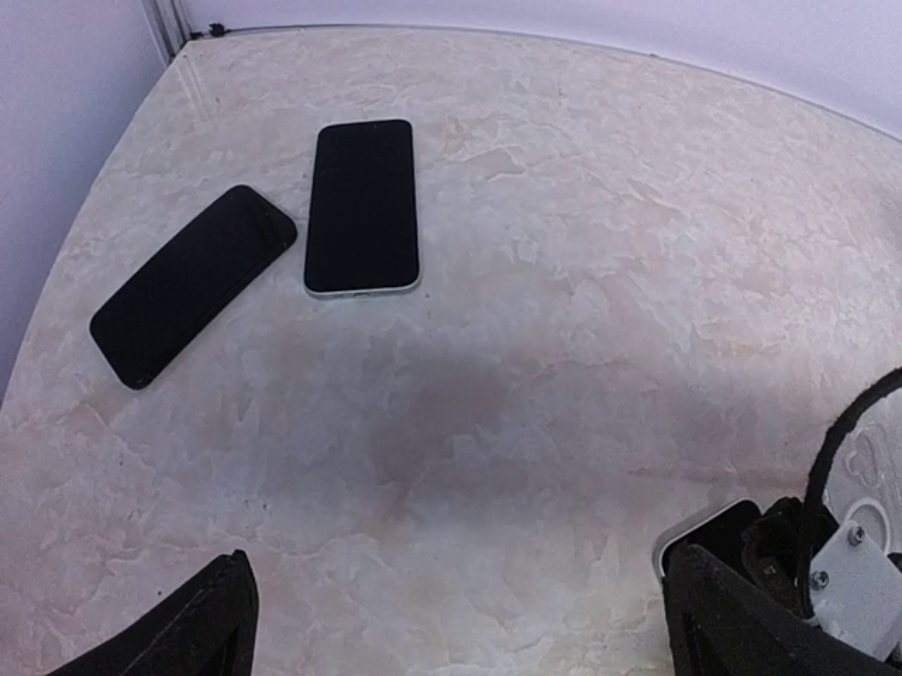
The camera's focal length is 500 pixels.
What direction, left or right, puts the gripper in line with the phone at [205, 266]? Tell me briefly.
Should be left.
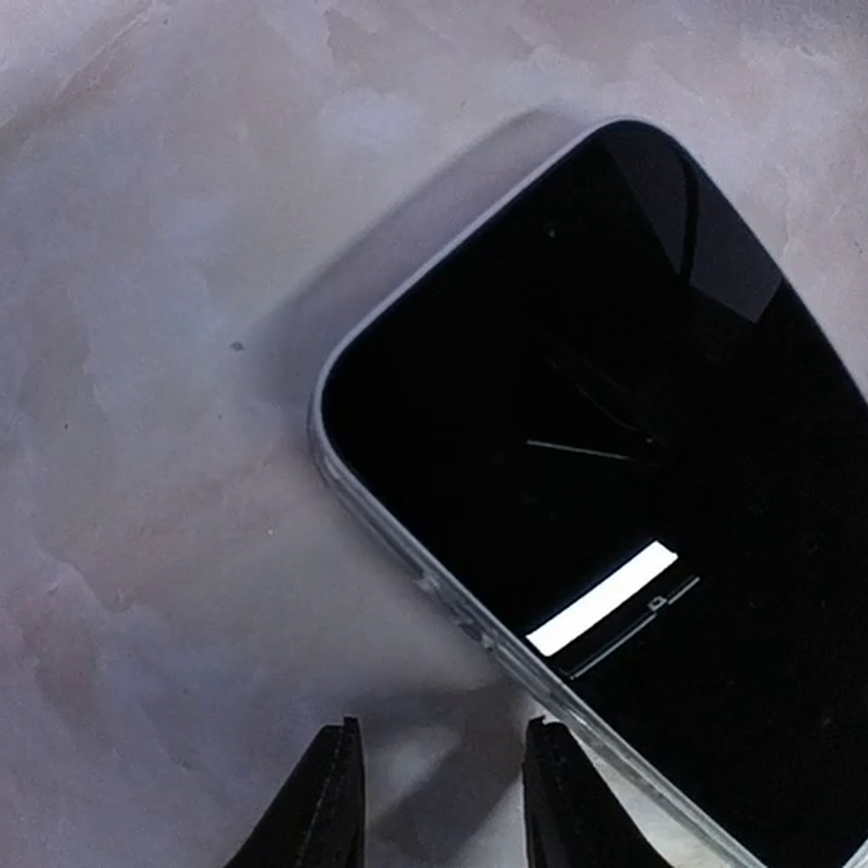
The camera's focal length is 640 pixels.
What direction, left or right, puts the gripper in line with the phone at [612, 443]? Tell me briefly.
Should be right.
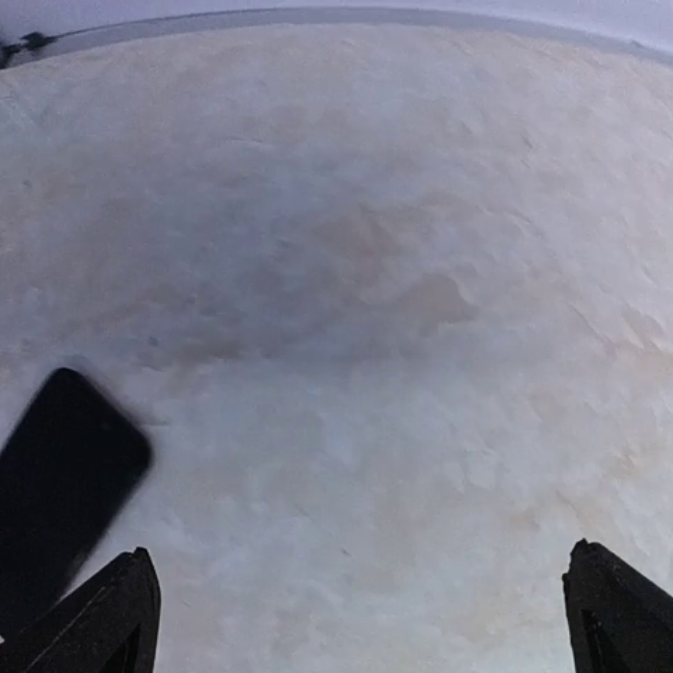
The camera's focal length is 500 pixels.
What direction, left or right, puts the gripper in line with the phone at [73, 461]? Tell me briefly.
Should be left.
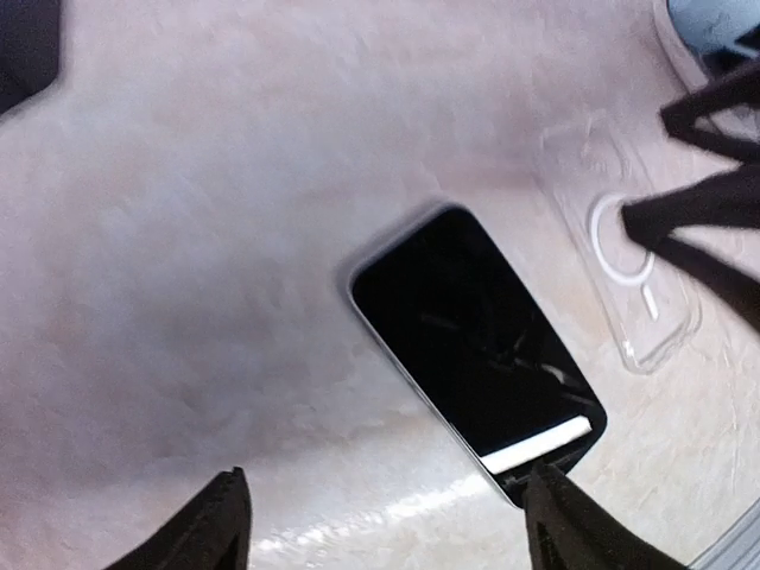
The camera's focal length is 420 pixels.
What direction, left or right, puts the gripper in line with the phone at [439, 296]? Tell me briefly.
Should be right.
